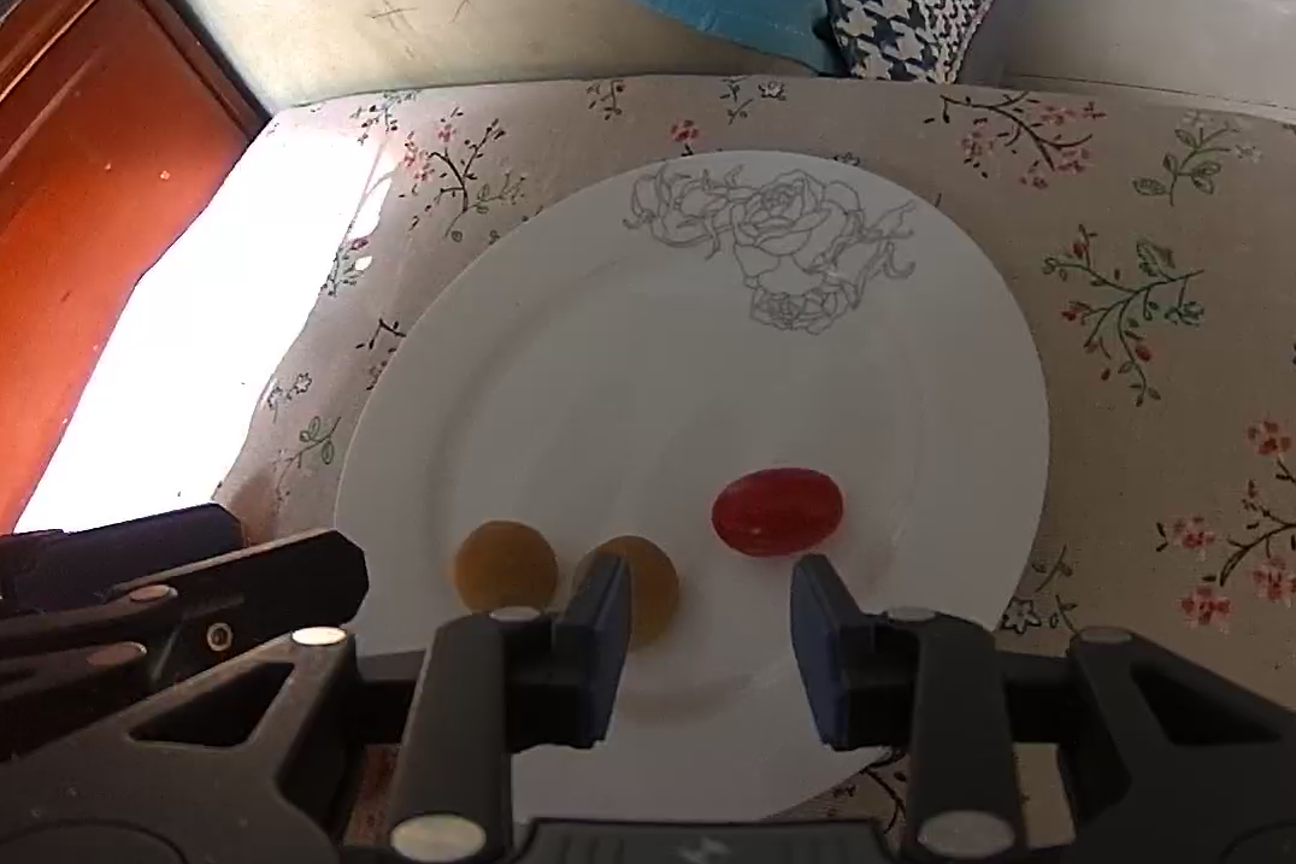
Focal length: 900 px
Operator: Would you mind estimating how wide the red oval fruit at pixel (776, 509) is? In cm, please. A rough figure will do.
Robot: around 2cm
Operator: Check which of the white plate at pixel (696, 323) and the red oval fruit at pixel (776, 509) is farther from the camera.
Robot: the white plate
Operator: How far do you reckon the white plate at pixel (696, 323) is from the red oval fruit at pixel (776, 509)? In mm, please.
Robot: around 77mm
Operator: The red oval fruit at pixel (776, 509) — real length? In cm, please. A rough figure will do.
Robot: around 3cm
